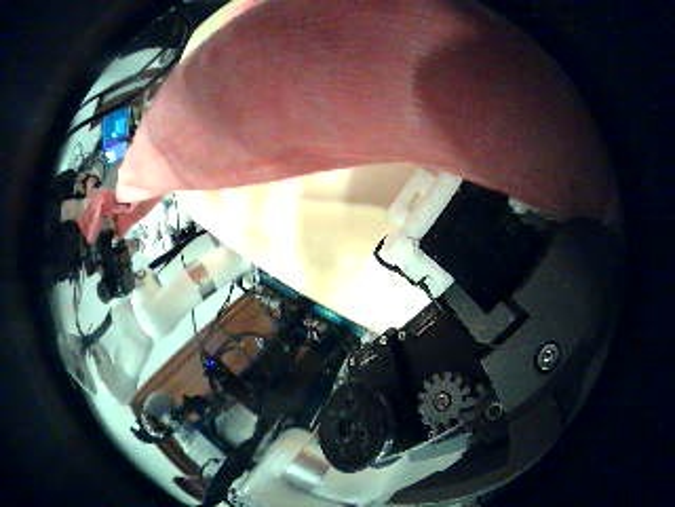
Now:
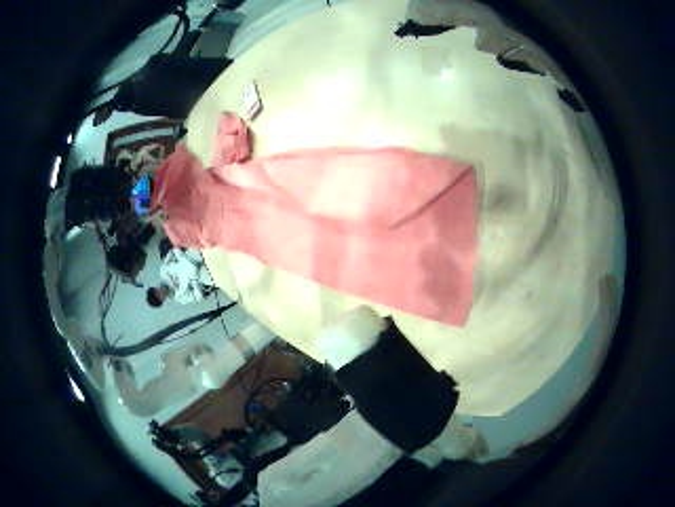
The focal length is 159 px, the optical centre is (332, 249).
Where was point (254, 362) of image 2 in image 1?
[226, 318]
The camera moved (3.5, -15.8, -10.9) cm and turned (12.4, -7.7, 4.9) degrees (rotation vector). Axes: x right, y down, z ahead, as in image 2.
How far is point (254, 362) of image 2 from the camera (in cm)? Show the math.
In image 1: (226, 318)
Lens distortion: too large to triangulate
Estimated depth: about 135.8 cm
